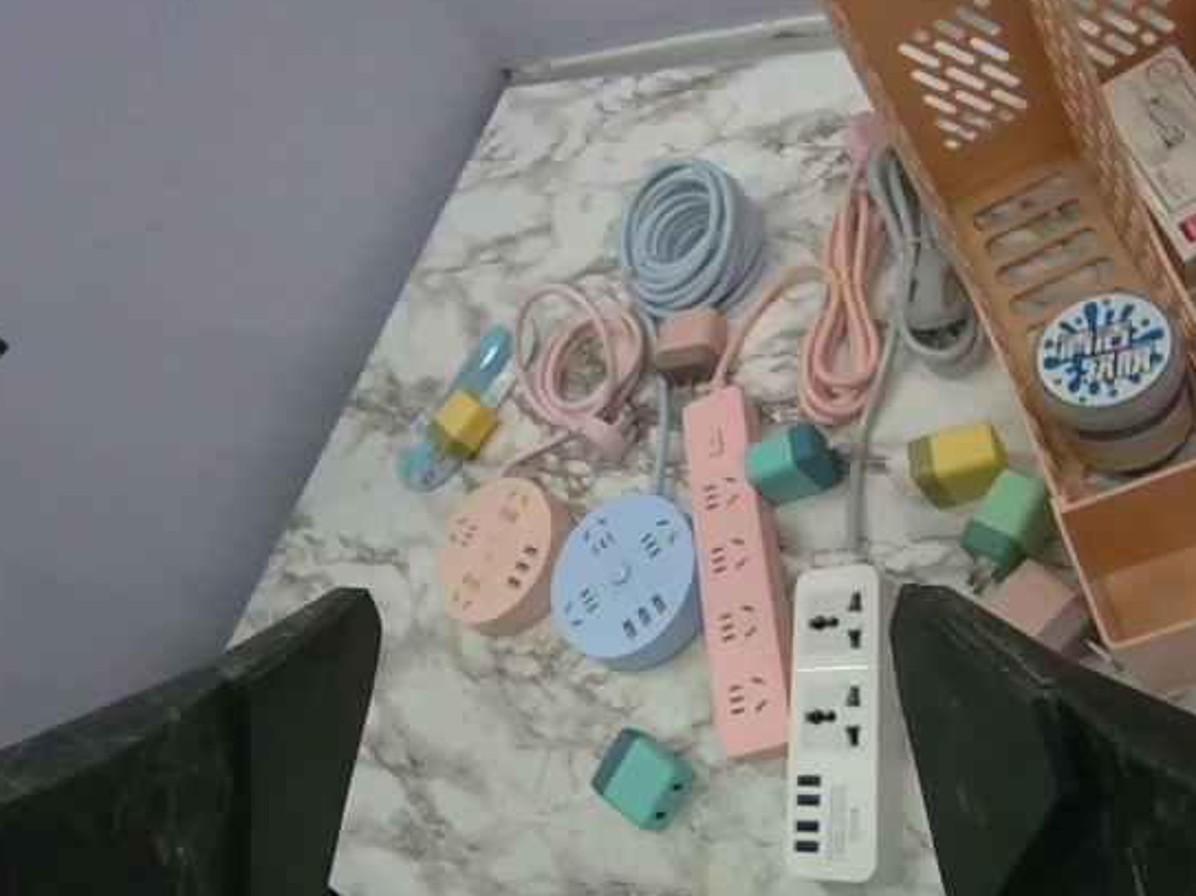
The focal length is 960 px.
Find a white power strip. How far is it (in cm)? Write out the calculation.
Position in the image: (846, 709)
Endpoints: (840, 881), (853, 567)
Size in the image = sqrt((853 - 840)^2 + (881 - 567)^2) = 314 px
Real size ≈ 15.6 cm
Depth = focal length * real size / size in the image = 960 * 15.6 / 314 = 47.7 cm
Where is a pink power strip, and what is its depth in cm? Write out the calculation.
Position in the image: (734, 531)
Endpoints: (701, 575), (780, 566)
Size in the image = sqrt((780 - 701)^2 + (575 - 566)^2) = 80 px
Real size ≈ 4.7 cm
Depth = focal length * real size / size in the image = 960 * 4.7 / 80 = 56.4 cm
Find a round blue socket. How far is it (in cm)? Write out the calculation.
Position in the image: (624, 577)
Endpoints: (618, 499), (631, 670)
Size in the image = sqrt((631 - 618)^2 + (670 - 499)^2) = 171 px
Real size ≈ 11.1 cm
Depth = focal length * real size / size in the image = 960 * 11.1 / 171 = 62.3 cm
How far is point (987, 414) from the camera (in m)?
0.54
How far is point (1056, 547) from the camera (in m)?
0.48
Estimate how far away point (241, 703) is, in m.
0.10
